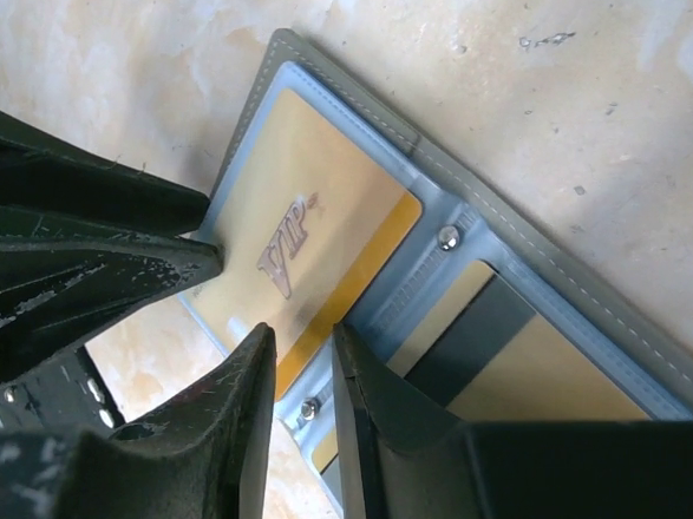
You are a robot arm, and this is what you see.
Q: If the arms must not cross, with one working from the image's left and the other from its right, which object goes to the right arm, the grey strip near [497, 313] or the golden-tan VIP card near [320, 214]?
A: The grey strip.
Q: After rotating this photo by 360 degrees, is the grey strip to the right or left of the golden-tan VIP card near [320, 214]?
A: Right.
